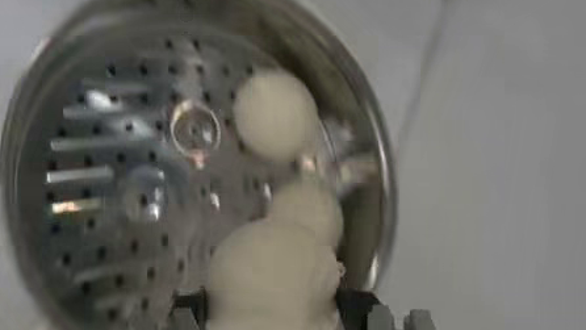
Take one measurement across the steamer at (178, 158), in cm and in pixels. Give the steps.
Actual span ≈ 29.2 cm
Endpoints: (5, 217), (372, 94)
Apparent span = √((372 - 5)² + (217 - 94)²) = 387 px
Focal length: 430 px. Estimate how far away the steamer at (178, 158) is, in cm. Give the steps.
Distance = focal length · actual span / apparent span = 430 · 29.2 / 387 = 32.4 cm
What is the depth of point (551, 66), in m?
0.544
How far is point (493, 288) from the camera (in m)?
0.467
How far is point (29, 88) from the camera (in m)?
0.253
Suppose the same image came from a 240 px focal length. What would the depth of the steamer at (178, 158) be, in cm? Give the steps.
Distance = focal length · actual span / apparent span = 240 · 29.2 / 387 = 18.1 cm
